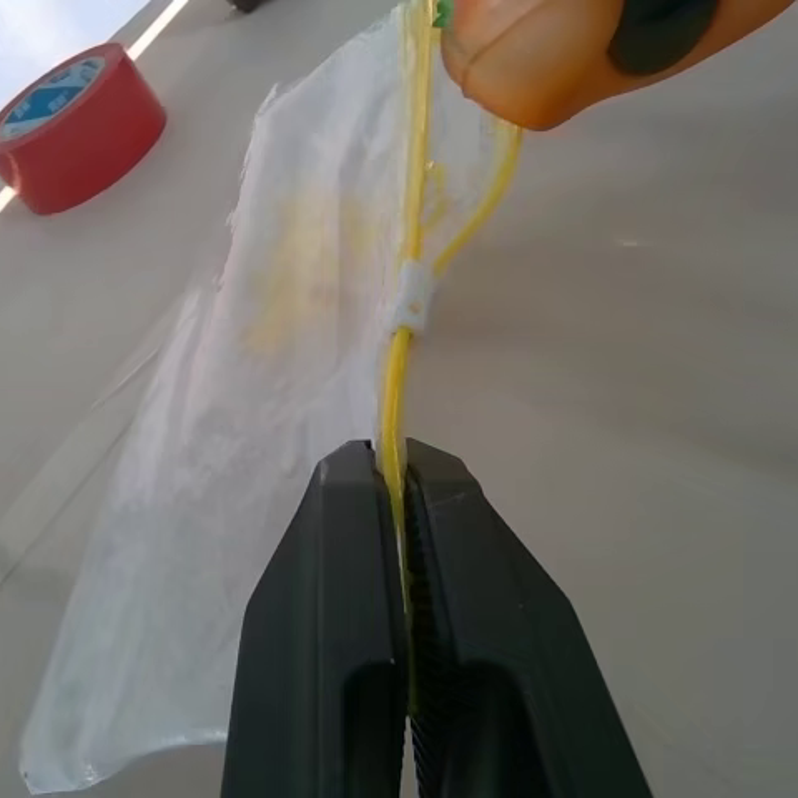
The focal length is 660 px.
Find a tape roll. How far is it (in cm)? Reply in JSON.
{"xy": [82, 125], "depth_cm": 36.4}
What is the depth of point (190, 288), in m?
0.269
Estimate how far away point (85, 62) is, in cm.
40.9
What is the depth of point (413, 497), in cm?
7.8
